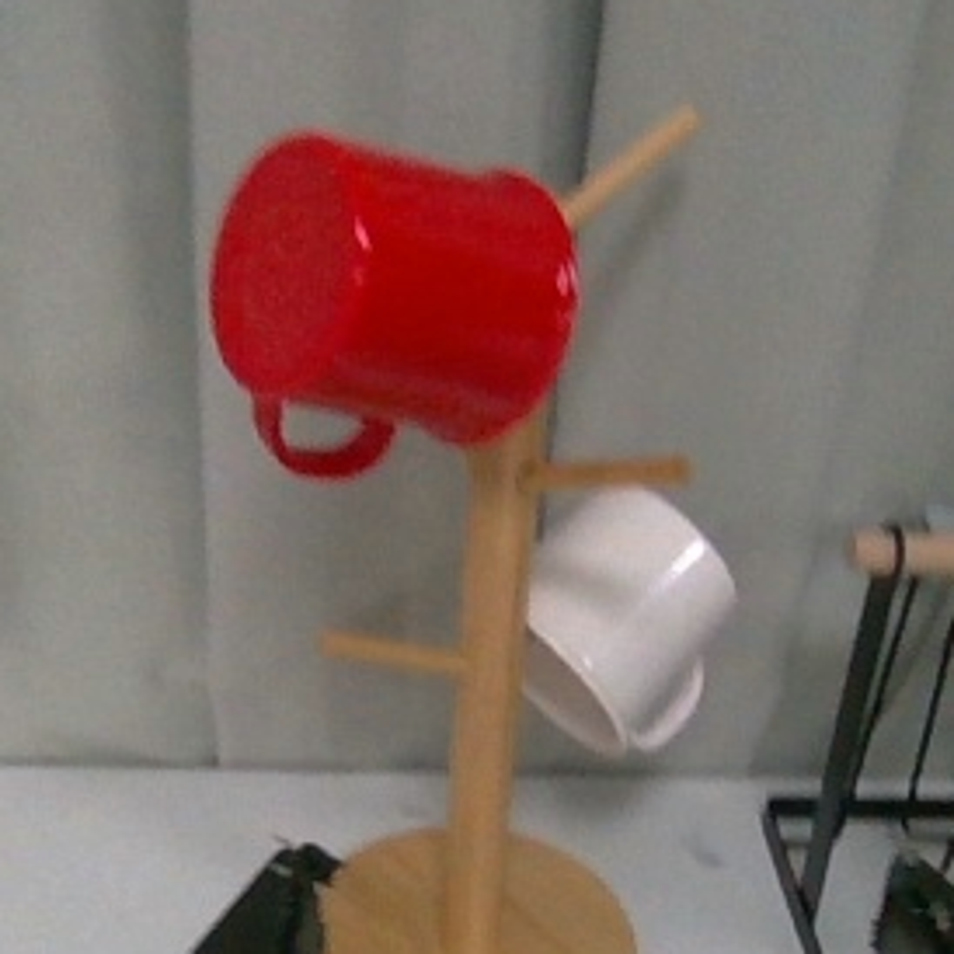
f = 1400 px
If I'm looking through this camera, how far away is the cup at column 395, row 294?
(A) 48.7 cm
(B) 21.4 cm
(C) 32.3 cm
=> (C) 32.3 cm
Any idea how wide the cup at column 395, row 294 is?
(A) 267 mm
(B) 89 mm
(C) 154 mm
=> (B) 89 mm
